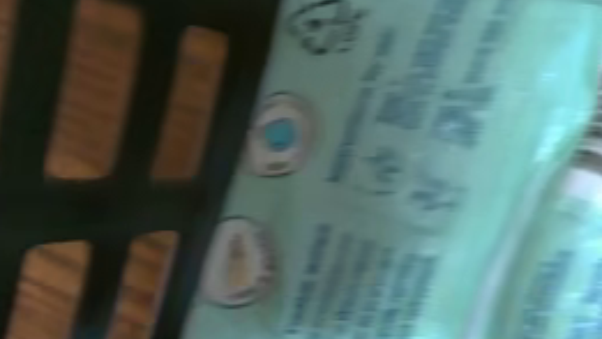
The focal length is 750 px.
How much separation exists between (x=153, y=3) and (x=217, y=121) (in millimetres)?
27

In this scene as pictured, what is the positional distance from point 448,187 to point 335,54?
0.082 feet

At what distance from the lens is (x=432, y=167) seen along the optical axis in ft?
0.324

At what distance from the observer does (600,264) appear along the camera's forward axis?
89 millimetres

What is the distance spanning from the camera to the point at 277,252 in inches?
4.09

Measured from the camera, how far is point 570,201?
9.2 cm

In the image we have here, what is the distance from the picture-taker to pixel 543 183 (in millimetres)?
94

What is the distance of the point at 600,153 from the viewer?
93 millimetres

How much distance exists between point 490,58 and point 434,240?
0.025 meters

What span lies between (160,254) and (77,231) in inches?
0.81

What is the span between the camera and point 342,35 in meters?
0.107

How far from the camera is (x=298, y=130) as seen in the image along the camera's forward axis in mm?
106

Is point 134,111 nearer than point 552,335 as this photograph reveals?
No

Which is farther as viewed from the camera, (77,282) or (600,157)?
(77,282)

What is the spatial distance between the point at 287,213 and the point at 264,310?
0.045ft

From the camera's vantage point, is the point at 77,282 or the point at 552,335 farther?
the point at 77,282

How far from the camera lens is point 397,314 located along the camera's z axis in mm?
97

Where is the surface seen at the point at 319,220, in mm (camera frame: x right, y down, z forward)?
(3, 7, 103)

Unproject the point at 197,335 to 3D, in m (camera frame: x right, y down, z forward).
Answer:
(-0.014, 0.024, 0.106)

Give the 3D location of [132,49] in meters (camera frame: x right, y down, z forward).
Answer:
(-0.024, -0.017, 0.113)

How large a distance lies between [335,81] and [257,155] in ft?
0.050
